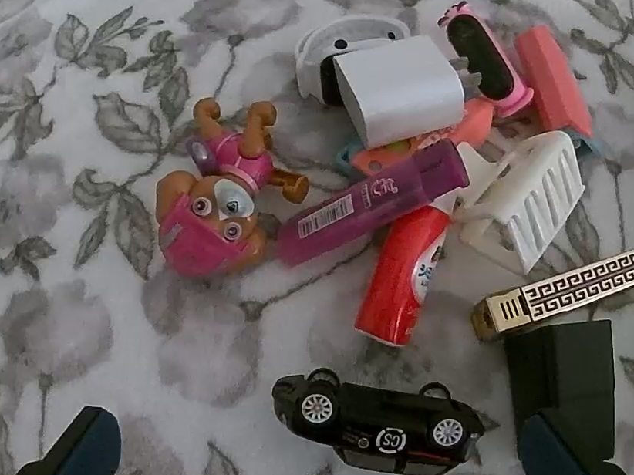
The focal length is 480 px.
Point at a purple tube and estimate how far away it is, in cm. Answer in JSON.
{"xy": [433, 169], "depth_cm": 15.3}
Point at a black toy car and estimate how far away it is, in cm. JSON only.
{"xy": [425, 433], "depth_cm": 14.6}
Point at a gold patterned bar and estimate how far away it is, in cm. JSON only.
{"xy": [514, 308], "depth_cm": 16.8}
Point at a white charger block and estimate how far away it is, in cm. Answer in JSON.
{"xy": [403, 89], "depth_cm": 16.6}
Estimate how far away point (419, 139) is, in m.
0.19
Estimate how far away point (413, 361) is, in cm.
18.3
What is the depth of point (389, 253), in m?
0.17
